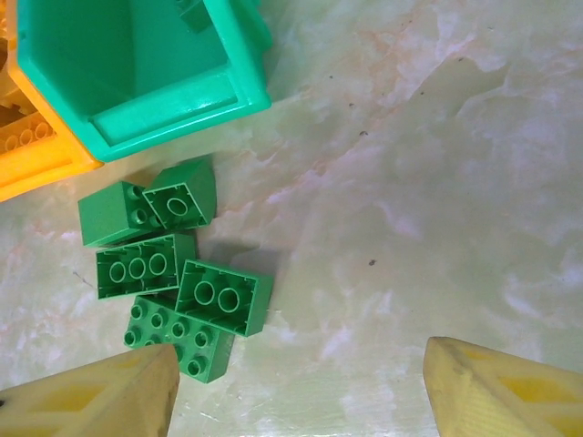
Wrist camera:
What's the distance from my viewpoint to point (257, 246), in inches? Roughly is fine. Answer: about 8 inches
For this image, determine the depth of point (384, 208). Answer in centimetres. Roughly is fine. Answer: about 19 centimetres
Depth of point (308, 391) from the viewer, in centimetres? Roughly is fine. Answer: about 19 centimetres
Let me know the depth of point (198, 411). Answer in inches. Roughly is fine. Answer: about 8 inches
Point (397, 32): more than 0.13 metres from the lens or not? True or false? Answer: true
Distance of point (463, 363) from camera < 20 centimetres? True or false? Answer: true
